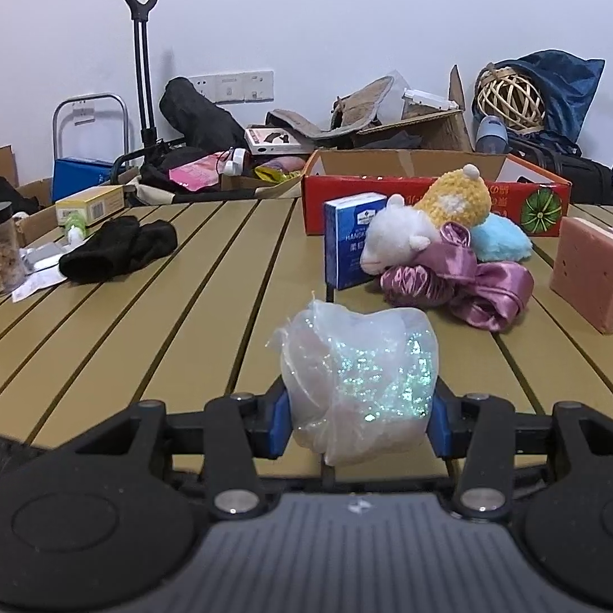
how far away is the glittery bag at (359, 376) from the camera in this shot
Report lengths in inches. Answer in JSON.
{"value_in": 4.8}
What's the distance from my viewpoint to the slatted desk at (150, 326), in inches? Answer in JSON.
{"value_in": 11.9}
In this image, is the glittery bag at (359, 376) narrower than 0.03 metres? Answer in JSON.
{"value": false}
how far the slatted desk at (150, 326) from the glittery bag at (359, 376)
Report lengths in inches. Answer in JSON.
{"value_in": 9.7}
